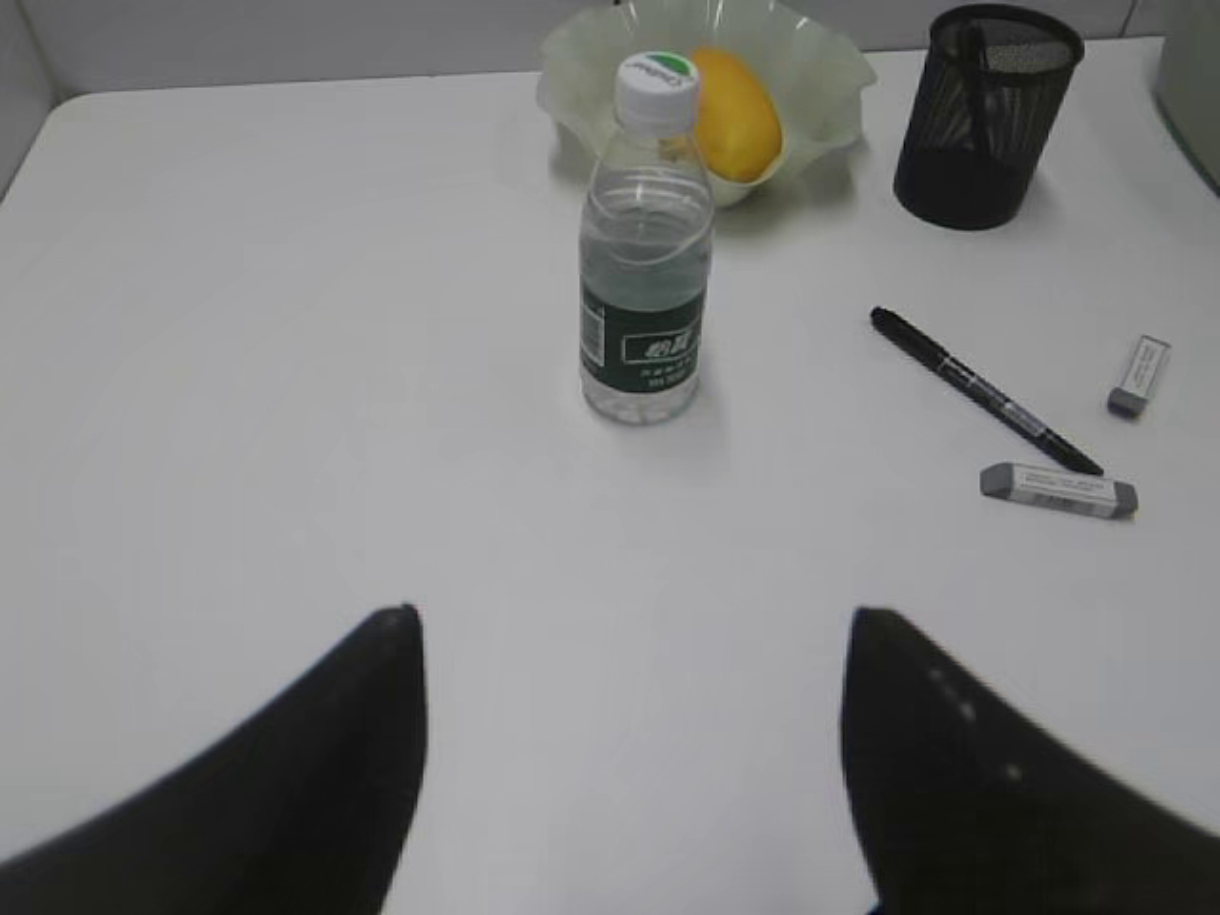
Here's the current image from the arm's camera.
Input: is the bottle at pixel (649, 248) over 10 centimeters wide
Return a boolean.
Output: false
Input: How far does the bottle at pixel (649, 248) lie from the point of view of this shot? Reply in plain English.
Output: In camera coordinates, the bottle at pixel (649, 248) has a depth of 0.383 meters.
